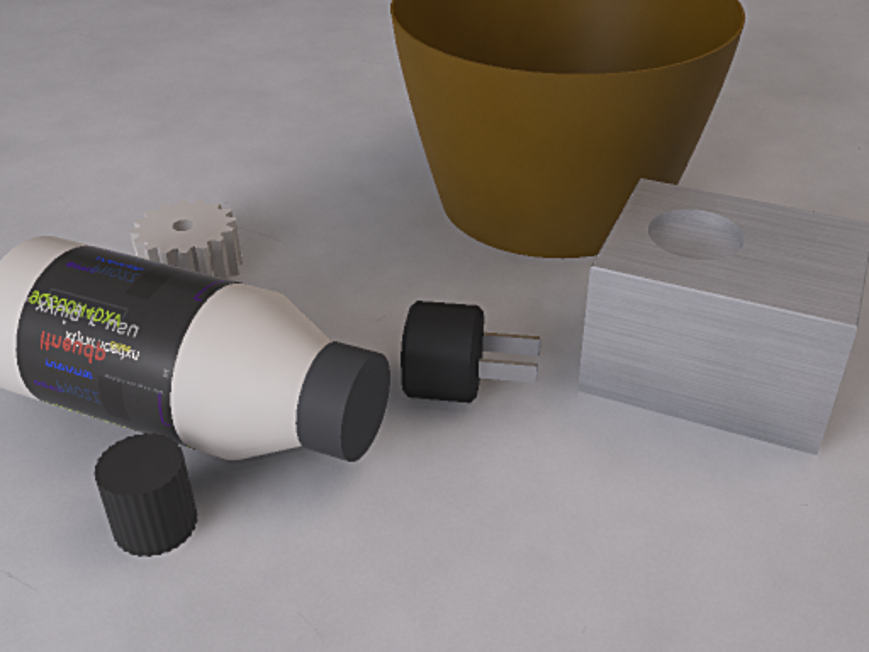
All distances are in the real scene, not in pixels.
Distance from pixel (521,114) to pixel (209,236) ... 11.5 cm
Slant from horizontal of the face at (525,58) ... 76 deg
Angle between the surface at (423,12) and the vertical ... 10 deg
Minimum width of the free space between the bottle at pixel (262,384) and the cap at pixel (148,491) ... 0.4 cm
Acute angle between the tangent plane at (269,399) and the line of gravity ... 26 deg
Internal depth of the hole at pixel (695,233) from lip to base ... 0.4 cm
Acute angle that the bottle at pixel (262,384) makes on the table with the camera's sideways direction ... 23 deg
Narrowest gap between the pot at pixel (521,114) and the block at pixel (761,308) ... 1.3 cm
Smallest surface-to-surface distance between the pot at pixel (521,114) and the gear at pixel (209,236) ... 7.4 cm
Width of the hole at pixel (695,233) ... 2.8 cm
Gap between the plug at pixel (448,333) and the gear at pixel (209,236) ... 7.9 cm
